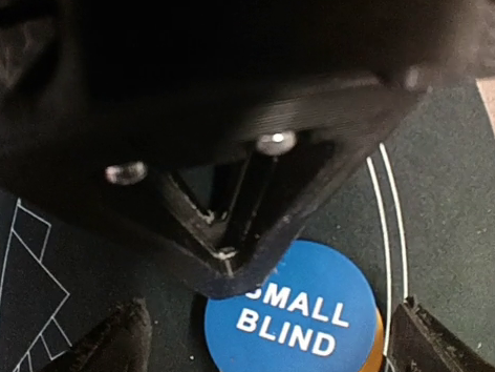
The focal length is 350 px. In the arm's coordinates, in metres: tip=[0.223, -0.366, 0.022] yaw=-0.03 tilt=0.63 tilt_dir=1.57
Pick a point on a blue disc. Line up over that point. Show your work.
Blue disc: pixel (294, 322)
Going straight down, the gripper lands at: (270, 322)
Error right in the picture ≈ 0.007 m
Error up in the picture ≈ 0.002 m
Picture right, in the arm's axes = (cos(yaw), sin(yaw)) = (cos(-0.03), sin(-0.03)) = (1.000, -0.030)
Picture up, in the arm's axes = (-sin(yaw), cos(yaw)) = (0.030, 1.000)
Move = error right * picture right + error up * picture up = 0.007 * (1.000, -0.030) + 0.002 * (0.030, 1.000) = (0.007, 0.002) m
Goal = tip + move = (0.223, -0.366) + (0.007, 0.002) = (0.230, -0.364) m
Distance to move = sqrt(0.007^2 + 0.002^2) = 0.007 m
Lined up before the move (within 0.02 m)? 0.007 < 0.02, so yes
